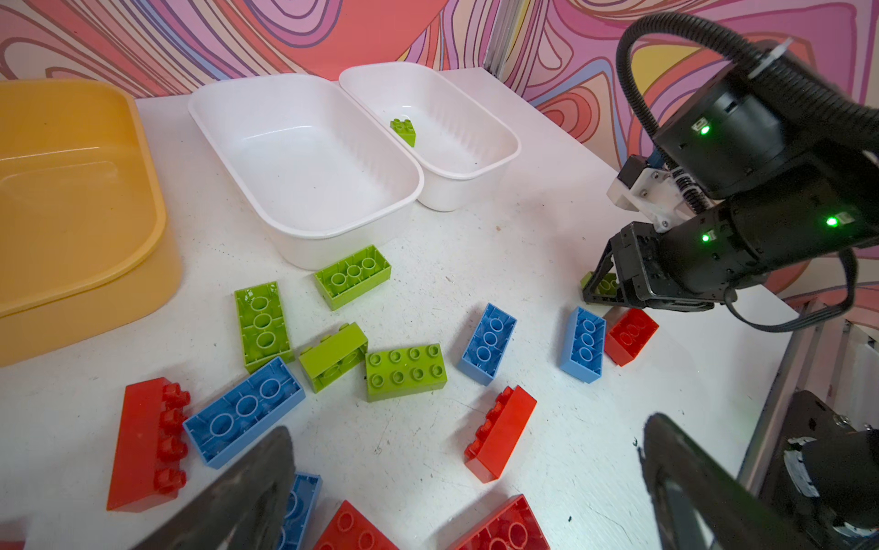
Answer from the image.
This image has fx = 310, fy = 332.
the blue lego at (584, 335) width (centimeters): 4.1
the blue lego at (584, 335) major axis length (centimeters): 7.0
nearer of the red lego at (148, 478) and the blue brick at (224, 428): red lego
